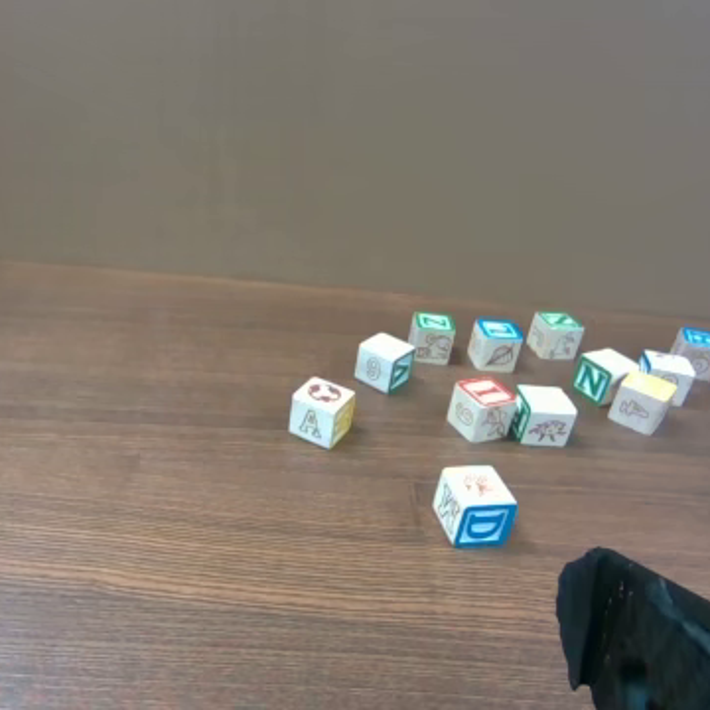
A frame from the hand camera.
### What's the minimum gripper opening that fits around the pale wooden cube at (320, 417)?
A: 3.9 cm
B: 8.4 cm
A

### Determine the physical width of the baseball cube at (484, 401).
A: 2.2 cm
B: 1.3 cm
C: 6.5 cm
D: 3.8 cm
D

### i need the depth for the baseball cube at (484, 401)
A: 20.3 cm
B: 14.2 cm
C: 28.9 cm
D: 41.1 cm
D

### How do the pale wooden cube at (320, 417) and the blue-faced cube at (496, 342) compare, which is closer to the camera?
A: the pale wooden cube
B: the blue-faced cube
A

